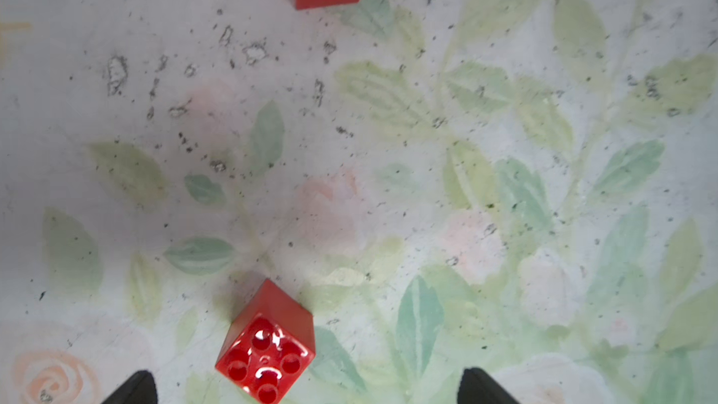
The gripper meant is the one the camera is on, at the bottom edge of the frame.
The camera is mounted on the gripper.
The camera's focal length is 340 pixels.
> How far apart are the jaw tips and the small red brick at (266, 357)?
I'd put it at 5.6 centimetres.
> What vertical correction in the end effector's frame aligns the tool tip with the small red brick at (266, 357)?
The gripper should go 3.5 centimetres down.
